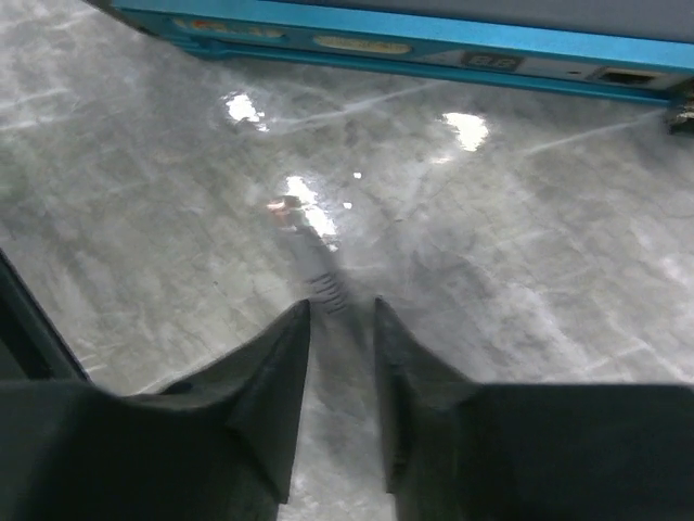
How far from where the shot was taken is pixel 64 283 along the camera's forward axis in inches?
6.69

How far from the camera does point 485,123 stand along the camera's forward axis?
0.137m

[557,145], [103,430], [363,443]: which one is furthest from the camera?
[363,443]

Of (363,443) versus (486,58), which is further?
(363,443)

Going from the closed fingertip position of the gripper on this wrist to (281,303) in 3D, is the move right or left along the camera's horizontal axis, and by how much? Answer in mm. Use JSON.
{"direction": "left", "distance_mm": 22}

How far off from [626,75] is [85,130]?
180 millimetres

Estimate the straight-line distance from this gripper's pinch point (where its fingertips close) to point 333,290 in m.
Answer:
0.008

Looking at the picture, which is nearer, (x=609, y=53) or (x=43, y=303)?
(x=609, y=53)

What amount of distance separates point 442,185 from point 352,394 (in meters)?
0.082

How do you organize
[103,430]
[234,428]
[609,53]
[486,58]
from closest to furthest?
[103,430] → [234,428] → [609,53] → [486,58]

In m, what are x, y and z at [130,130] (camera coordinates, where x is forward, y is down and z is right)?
(0.156, -0.047, -0.083)

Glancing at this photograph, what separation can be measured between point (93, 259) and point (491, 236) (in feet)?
0.493

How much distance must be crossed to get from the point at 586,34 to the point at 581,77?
3.3 cm

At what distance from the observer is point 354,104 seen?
142 millimetres

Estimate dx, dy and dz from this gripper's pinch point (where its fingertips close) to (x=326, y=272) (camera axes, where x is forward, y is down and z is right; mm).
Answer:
(3, -13, -5)

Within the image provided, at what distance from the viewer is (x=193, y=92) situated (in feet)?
0.492

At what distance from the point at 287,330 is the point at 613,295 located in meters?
0.106

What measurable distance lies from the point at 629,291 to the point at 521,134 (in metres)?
0.062

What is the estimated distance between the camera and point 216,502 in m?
0.062

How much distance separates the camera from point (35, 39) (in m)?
0.156

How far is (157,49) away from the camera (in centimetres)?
14.9

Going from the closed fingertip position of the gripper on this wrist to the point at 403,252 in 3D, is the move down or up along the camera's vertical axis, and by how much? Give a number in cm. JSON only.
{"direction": "up", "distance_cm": 2.0}

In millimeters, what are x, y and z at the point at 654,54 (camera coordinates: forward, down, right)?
(89, -43, 63)

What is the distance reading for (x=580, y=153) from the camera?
13.4cm

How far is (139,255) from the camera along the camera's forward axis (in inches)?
6.41

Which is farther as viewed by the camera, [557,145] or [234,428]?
[557,145]

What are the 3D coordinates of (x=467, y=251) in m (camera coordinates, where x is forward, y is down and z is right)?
(0.144, -0.002, 0.038)
